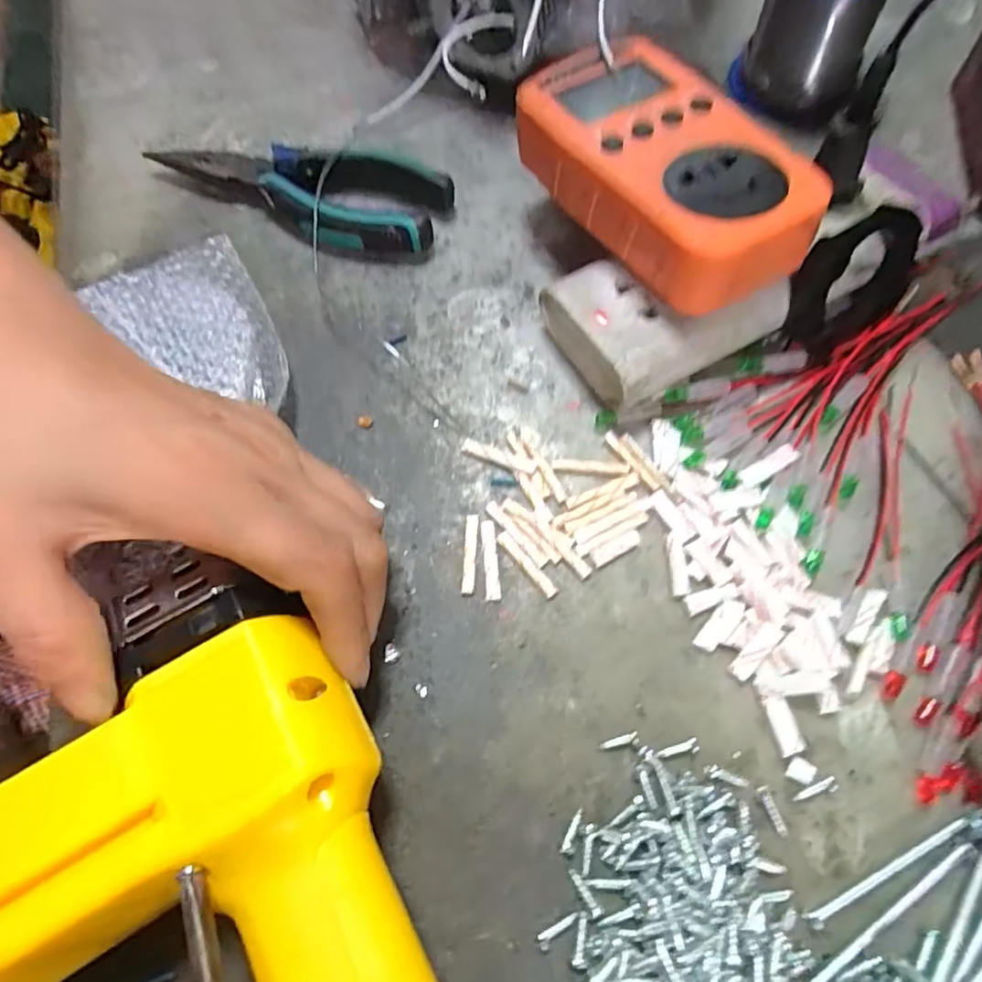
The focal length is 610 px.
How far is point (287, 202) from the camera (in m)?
0.29
